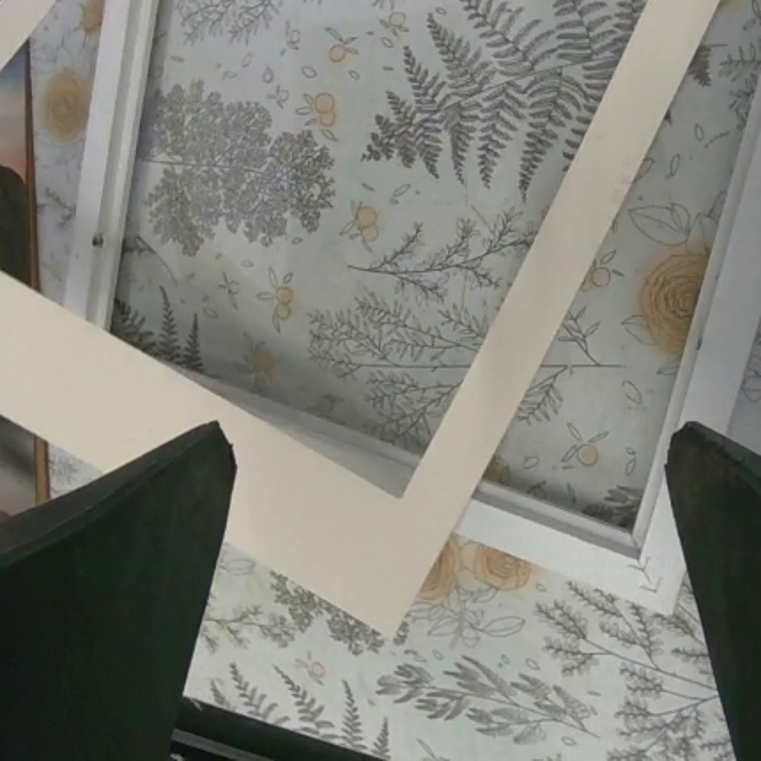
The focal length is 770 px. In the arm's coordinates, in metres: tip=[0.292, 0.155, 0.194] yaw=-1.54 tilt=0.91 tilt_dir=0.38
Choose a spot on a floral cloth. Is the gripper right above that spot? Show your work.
Floral cloth: at (390, 43)
Spot straight below the gripper: (633, 371)
Error right in the picture ≈ -0.110 m
Error up in the picture ≈ 0.149 m
Picture right, in the arm's axes = (cos(yaw), sin(yaw)) = (cos(-1.54), sin(-1.54)) = (0.031, -1.000)
Picture up, in the arm's axes = (-sin(yaw), cos(yaw)) = (1.000, 0.031)
Move = error right · picture right + error up · picture up = -0.110 · (0.031, -1.000) + 0.149 · (1.000, 0.031) = (0.146, 0.115) m
New position = tip + move = (0.292, 0.155) + (0.146, 0.115) = (0.438, 0.270) m
Length of the move = √(0.146² + 0.115²) = 0.186 m
Lined up (within 0.02 m)? 0.186 ≥ 0.02, so no
